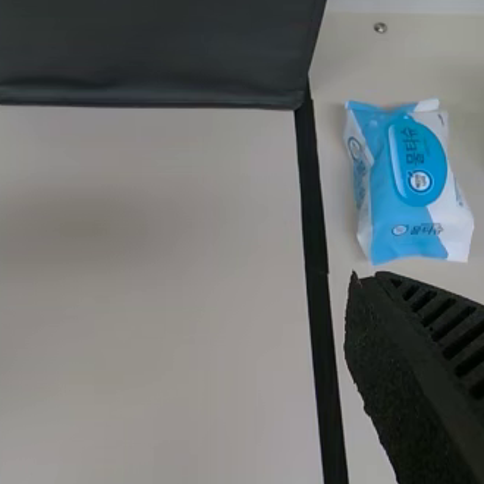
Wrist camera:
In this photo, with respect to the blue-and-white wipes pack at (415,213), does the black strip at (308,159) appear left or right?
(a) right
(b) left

(b) left

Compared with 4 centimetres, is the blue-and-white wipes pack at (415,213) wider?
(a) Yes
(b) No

(a) Yes

